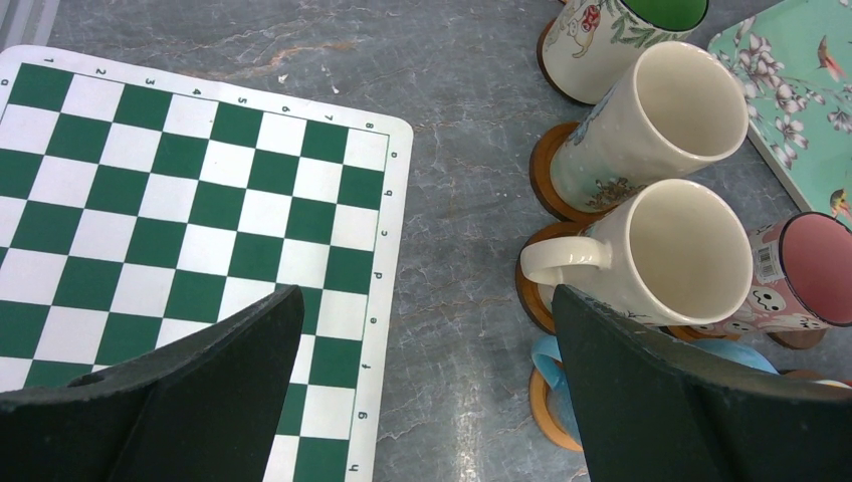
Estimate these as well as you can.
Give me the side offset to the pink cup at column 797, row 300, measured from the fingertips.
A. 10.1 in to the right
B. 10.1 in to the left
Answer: A
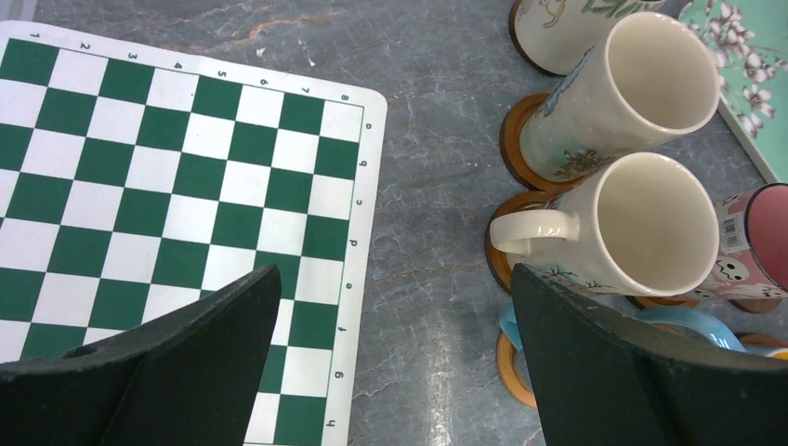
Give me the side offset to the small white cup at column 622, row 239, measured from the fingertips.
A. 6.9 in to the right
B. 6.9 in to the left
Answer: A
